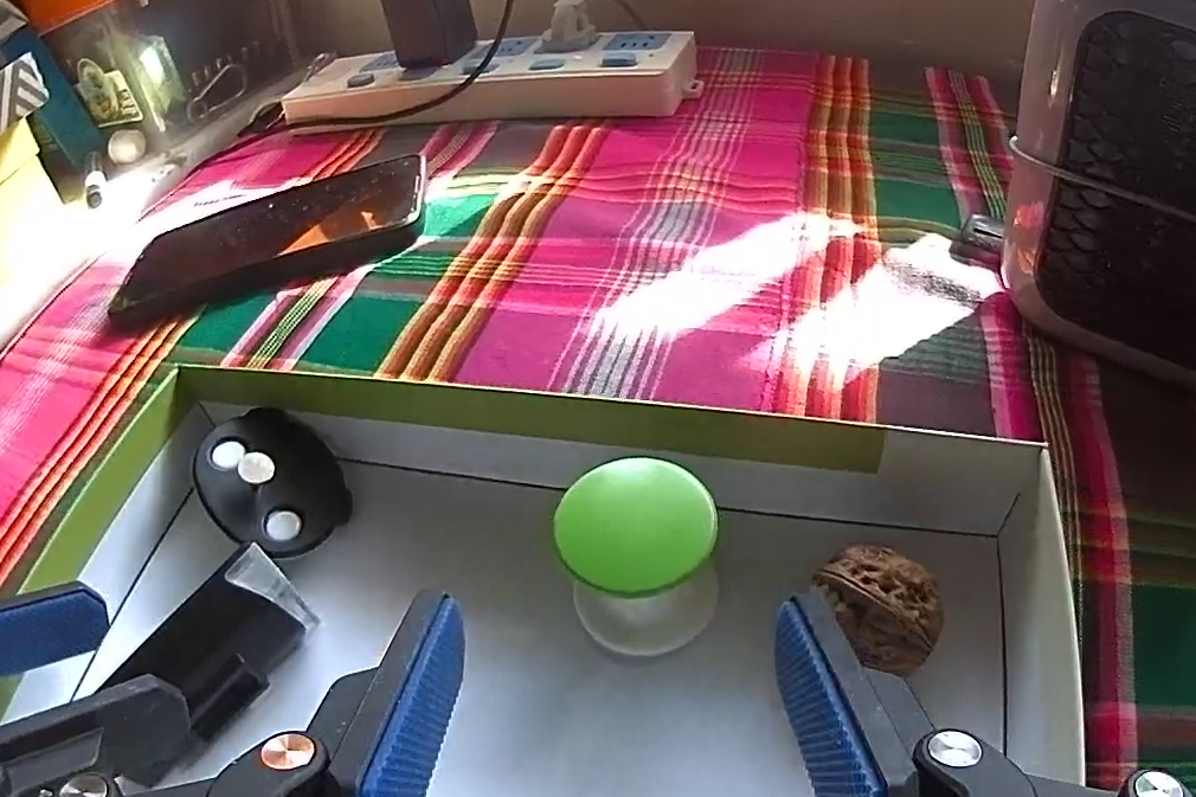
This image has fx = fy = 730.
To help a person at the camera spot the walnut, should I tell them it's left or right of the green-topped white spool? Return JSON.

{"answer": "right"}

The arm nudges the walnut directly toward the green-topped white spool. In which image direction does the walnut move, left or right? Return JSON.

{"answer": "left"}

